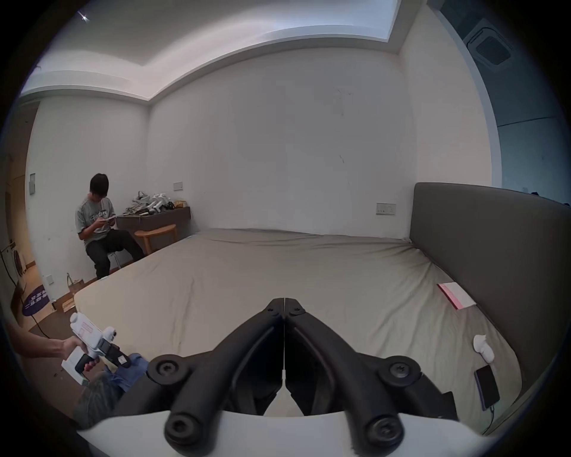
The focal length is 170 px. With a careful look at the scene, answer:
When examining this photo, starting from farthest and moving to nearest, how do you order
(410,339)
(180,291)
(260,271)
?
(260,271)
(180,291)
(410,339)

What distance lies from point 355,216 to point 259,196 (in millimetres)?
853

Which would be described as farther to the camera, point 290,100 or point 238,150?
point 238,150

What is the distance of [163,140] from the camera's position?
1622 mm

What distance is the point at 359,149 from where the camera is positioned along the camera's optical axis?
1170 mm

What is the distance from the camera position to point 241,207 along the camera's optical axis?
1.567m

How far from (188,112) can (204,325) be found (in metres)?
2.120

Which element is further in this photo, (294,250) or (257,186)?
(257,186)

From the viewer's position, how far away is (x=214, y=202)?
163.0cm

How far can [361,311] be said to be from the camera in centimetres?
53.5

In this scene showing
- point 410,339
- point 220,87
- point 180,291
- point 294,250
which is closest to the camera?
point 410,339

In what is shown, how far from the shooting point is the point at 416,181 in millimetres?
1093

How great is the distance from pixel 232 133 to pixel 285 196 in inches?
31.82

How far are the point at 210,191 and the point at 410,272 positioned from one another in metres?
1.807

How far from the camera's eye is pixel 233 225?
1640 mm

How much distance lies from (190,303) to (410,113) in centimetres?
195.1

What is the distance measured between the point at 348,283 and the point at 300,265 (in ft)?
0.937

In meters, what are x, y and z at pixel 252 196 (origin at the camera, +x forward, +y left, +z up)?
(1.509, 0.298, 0.294)

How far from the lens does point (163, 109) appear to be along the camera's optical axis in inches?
59.40

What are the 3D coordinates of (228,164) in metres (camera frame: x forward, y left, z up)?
(1.484, 0.542, 0.620)

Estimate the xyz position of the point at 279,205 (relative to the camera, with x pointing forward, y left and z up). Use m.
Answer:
(1.469, 0.057, 0.206)

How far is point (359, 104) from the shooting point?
1053mm

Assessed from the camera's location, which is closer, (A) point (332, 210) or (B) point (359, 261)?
(B) point (359, 261)
